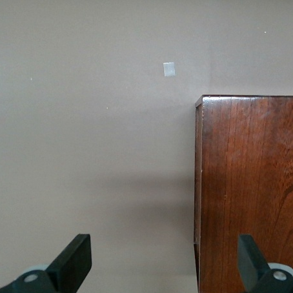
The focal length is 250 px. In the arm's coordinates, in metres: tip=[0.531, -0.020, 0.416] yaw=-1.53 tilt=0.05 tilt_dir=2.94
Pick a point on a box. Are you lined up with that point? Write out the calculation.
Box: pixel (281, 196)
Where the gripper would land: (178, 149)
Error right in the image ≈ 0.162 m
Error up in the image ≈ -0.045 m
Image right, in the arm's axes = (cos(yaw), sin(yaw)) = (cos(-1.53), sin(-1.53)) = (0.041, -0.999)
Image up, in the arm's axes = (-sin(yaw), cos(yaw)) = (0.999, 0.041)
Move = error right * image right + error up * image up = 0.162 * (0.041, -0.999) + (-0.045) * (0.999, 0.041) = (-0.038, -0.164) m
Goal = tip + move = (0.531, -0.020) + (-0.038, -0.164) = (0.493, -0.184) m
Length of the move = sqrt((-0.038)^2 + (-0.164)^2) = 0.168 m
Lined up (within 0.02 m)? 0.168 >= 0.02, so no
